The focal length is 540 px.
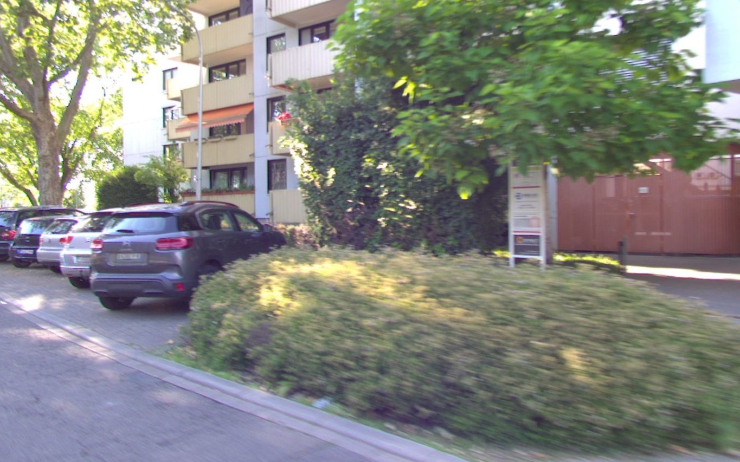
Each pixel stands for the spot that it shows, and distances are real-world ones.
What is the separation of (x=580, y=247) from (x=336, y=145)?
751 centimetres

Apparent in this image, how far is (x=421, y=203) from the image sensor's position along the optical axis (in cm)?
1158

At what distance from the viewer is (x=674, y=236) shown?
14109 millimetres

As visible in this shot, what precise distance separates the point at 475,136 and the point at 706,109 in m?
3.55

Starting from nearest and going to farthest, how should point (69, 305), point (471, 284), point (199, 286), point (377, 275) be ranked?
point (471, 284)
point (377, 275)
point (199, 286)
point (69, 305)

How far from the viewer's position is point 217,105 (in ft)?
87.0

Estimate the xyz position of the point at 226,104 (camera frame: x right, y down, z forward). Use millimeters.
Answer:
(-6973, -5999, 26067)

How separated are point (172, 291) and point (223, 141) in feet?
63.7

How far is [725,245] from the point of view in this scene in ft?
44.3

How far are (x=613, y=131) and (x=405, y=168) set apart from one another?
4.20 meters

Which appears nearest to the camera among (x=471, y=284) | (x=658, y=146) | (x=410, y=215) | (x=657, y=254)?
(x=471, y=284)

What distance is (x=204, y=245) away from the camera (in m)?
8.21

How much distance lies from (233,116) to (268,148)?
2.91 metres

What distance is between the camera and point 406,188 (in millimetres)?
11870

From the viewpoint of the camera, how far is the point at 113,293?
7.69 metres

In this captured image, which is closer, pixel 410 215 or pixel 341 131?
pixel 410 215

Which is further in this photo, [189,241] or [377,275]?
[189,241]

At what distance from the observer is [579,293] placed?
463cm

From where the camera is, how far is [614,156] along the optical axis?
26.5 ft

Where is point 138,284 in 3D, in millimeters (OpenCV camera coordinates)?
(-3279, 733, 7673)

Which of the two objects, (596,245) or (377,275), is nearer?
(377,275)

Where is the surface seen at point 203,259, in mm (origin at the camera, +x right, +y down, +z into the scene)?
(-2508, 406, 8136)

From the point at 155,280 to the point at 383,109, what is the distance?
8.02 m
